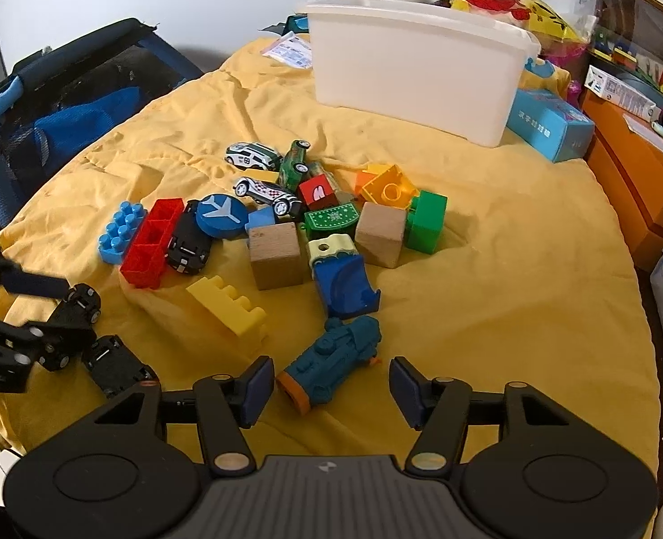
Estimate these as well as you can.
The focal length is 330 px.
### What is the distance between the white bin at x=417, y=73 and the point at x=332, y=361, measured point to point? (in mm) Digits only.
311

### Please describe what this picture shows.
The picture shows a robotic gripper over a yellow cloth scattered with toy cars and colourful blocks, with a white plastic container behind them.

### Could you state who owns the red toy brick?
The photo cannot show this.

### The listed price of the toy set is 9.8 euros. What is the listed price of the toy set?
The listed price of the toy set is 9.8 euros.

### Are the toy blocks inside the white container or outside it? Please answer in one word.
Outside

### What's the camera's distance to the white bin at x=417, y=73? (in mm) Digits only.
308

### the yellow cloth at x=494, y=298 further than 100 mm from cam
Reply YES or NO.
YES

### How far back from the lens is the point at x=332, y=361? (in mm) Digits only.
155

